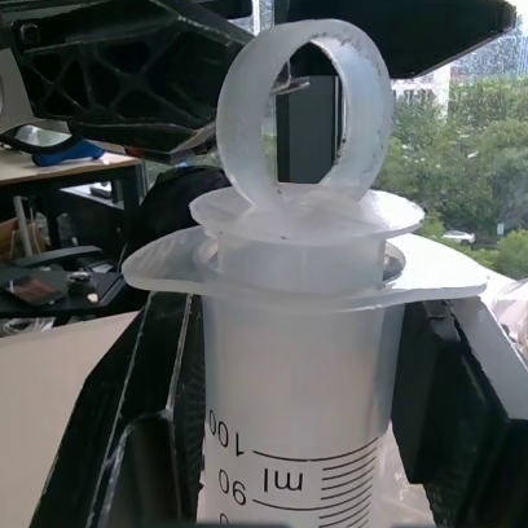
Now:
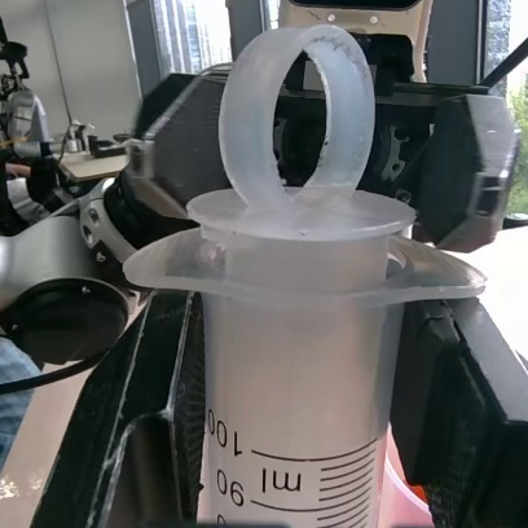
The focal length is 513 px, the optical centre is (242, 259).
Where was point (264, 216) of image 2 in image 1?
moved
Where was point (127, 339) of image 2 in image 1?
on the gripper
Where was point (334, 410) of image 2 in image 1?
moved
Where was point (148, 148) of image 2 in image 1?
moved
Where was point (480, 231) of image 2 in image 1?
moved
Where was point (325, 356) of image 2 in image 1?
moved
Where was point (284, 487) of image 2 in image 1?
moved
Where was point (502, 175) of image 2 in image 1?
moved
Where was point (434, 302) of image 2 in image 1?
on the gripper
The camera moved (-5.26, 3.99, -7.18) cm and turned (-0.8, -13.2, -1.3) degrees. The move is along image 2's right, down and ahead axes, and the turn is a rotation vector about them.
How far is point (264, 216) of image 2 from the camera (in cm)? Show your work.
Same point in image 1: it moved, so can't triangulate
Depth by eye ≈ 7.4 cm
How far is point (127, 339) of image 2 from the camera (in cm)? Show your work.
Same point in image 1: it moves with the camera, so can't triangulate
Depth by eye ≈ 7.4 cm
